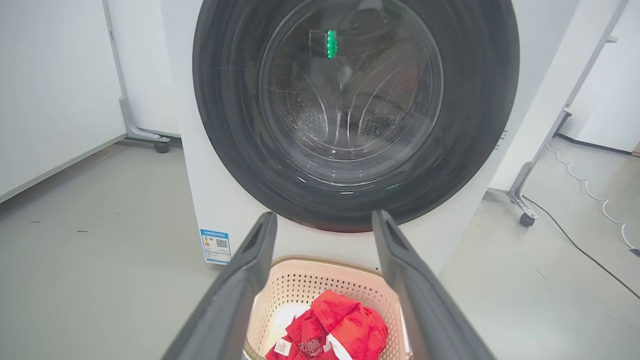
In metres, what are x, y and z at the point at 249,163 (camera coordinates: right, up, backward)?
(-0.125, 0.051, -0.432)

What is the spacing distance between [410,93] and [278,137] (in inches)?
9.15

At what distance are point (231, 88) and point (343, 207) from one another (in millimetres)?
269

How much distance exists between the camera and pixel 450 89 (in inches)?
14.02

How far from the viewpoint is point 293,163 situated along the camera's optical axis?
1.473 feet

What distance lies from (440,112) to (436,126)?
0.022 metres

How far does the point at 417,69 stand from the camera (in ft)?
1.216

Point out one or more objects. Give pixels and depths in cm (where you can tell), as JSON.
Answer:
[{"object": "round black washing machine door", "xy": [235, 150], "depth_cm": 41.6}, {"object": "cable", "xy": [605, 269]}, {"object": "clothes", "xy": [332, 327]}]

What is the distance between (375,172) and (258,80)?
249 millimetres

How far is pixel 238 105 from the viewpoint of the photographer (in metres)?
0.386

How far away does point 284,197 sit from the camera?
18.20 inches

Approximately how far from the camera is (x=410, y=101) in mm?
394

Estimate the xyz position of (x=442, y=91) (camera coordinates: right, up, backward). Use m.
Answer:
(0.183, 0.151, -0.364)

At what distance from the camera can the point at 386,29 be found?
1.152ft

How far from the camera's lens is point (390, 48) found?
36.6cm
